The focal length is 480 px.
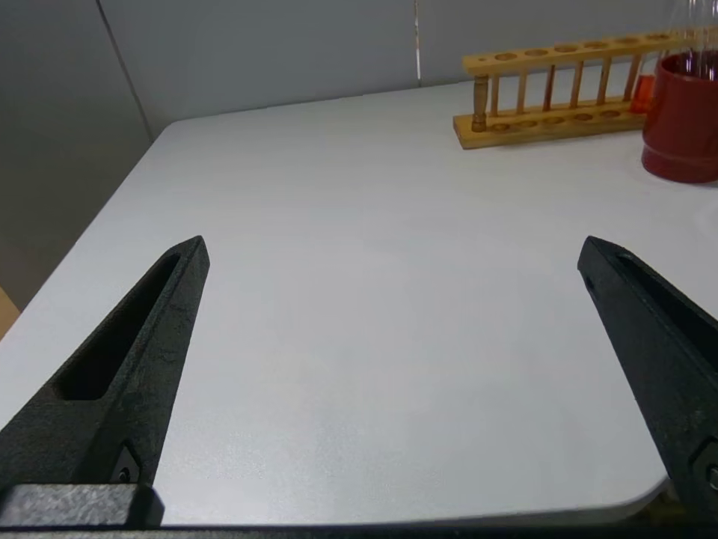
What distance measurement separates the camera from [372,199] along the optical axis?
445mm

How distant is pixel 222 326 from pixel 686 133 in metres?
0.40

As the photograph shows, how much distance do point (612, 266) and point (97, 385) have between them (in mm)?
108

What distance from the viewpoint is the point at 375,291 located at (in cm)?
35.0

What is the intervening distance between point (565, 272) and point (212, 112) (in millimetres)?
575

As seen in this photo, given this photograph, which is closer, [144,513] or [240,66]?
[144,513]

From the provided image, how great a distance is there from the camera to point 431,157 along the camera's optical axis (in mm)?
493

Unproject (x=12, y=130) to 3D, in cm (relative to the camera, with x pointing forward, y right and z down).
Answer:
(72.0, -52.4, -21.0)

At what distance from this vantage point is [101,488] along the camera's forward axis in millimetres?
61

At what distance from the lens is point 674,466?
8.7 cm

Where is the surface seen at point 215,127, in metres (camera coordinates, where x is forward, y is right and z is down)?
(0.635, -0.190, -0.187)

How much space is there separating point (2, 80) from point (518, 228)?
728 mm

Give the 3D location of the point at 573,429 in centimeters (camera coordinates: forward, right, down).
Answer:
(25.0, 11.1, 8.3)

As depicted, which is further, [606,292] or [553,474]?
[553,474]

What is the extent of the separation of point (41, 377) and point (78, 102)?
0.52 meters

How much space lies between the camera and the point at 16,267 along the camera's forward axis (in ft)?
2.97

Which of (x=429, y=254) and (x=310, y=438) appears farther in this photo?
(x=429, y=254)

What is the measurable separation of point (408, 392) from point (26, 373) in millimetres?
268

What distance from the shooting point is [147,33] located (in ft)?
2.09

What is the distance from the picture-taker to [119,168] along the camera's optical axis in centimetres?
76.9

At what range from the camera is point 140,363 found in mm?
83

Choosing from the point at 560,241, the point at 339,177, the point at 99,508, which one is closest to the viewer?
the point at 99,508

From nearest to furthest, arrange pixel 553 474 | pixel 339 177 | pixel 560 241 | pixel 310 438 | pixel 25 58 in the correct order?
pixel 553 474 < pixel 310 438 < pixel 560 241 < pixel 339 177 < pixel 25 58
